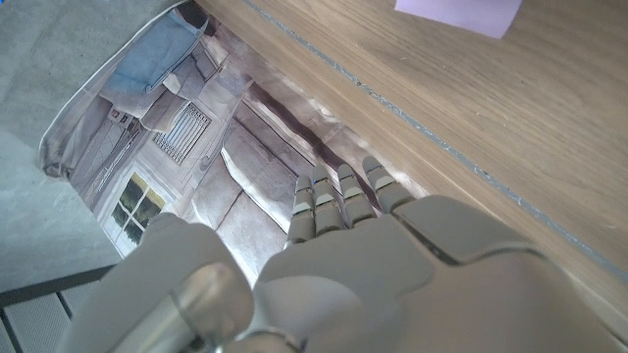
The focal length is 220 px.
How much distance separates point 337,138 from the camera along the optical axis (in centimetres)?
59.2

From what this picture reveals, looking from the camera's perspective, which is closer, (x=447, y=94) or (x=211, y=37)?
(x=447, y=94)

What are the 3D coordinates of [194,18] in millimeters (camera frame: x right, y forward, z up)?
(-427, 819, 560)

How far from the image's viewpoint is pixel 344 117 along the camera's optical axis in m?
0.532

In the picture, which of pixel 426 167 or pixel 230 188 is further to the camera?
pixel 230 188

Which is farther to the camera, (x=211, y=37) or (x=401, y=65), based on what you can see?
(x=211, y=37)

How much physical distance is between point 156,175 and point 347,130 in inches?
26.33

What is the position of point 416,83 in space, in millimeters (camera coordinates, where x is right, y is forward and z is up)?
(111, 227, 93)

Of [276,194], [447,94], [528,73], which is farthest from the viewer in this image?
[276,194]

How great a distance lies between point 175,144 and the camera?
29.84 inches

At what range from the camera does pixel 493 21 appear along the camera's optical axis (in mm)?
125

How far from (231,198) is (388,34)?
512mm

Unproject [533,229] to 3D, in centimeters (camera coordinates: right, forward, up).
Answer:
(29.2, 28.7, -5.8)

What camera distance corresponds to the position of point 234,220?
596mm

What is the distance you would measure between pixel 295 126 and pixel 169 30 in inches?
25.39

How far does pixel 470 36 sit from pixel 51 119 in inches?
50.22

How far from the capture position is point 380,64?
0.248 m

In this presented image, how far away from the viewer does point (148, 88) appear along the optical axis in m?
0.844

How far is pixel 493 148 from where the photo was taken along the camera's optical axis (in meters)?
0.218

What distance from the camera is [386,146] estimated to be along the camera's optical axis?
47.3cm

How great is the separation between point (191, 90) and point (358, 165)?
0.633m

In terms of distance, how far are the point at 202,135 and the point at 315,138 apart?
16.04 inches

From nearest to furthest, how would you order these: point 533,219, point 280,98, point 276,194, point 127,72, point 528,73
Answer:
point 528,73 → point 533,219 → point 276,194 → point 280,98 → point 127,72
